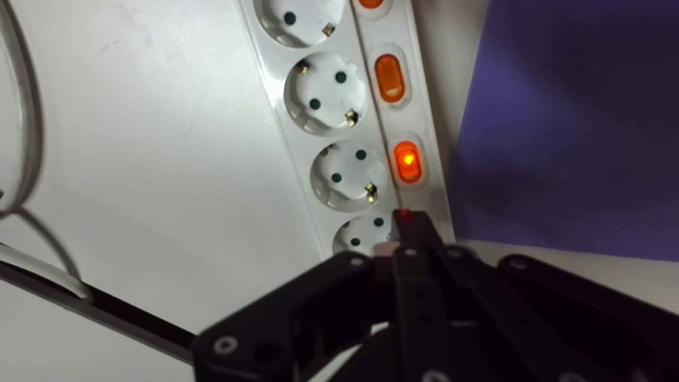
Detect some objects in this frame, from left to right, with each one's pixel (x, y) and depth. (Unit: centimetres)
white cable: [26, 87], 22.4 cm
white power strip: [344, 81], 19.9 cm
purple sheet: [568, 139], 22.6 cm

